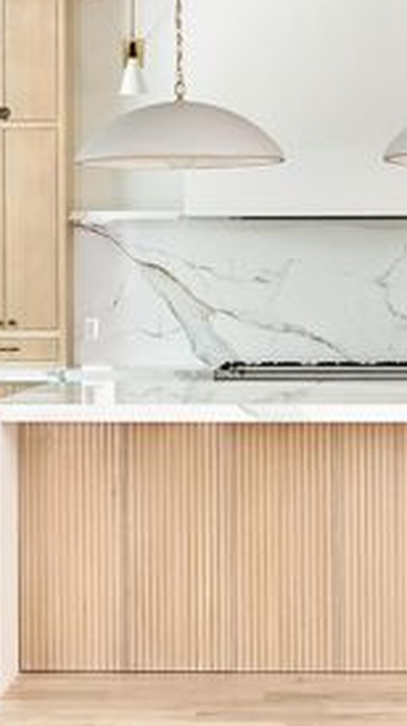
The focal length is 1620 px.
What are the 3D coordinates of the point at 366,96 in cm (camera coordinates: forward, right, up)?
(696, 70, 115)

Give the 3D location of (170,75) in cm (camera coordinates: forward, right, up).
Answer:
(727, -15, 129)

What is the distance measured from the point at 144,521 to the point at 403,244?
269cm

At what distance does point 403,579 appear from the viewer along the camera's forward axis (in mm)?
4950

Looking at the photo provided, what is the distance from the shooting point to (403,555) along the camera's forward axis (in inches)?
195

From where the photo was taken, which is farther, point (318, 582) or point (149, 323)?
point (149, 323)

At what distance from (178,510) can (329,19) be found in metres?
2.85

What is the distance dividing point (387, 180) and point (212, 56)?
95cm

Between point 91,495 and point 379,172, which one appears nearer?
point 91,495

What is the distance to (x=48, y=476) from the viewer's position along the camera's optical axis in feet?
16.4

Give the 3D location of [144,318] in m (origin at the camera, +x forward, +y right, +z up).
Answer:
(7.37, -0.27, 0.20)

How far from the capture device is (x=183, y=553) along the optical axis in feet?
16.4

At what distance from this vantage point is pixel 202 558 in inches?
197

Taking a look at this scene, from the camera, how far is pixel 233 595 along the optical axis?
16.4 feet

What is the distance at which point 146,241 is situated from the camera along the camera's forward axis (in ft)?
24.1

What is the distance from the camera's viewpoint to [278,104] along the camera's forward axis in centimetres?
699

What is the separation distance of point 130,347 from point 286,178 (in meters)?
1.09

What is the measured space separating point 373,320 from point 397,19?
133cm

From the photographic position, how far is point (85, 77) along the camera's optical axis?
740cm

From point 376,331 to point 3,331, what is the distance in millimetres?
1652
